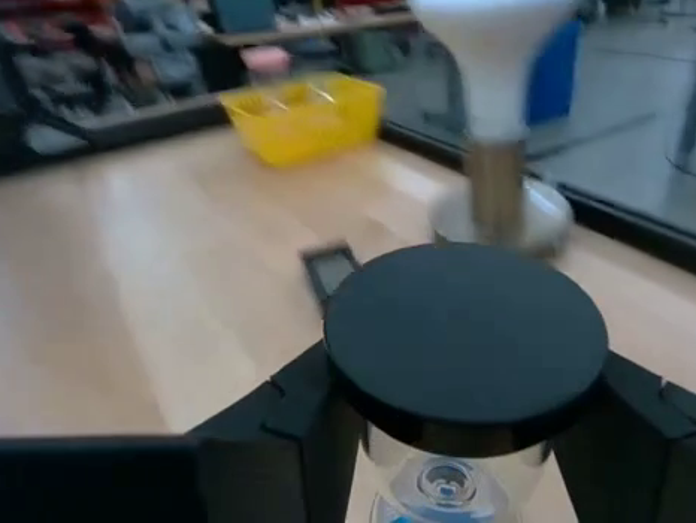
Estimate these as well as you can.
Operator: Planning a pinch grasp: is the black cap narrower than the 2 centimeters finger gap?
A) Yes
B) No
Robot: B) No
Operator: Looking at this photo, what's the depth of the black cap?
A) 14.0 centimeters
B) 7.6 centimeters
Robot: B) 7.6 centimeters
